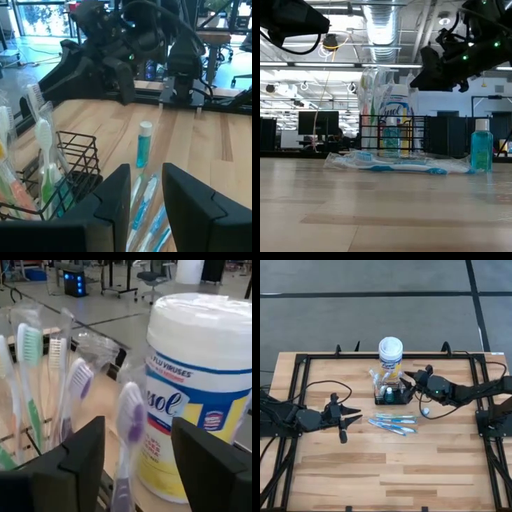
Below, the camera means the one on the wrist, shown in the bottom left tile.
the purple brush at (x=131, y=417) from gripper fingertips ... 6 millimetres
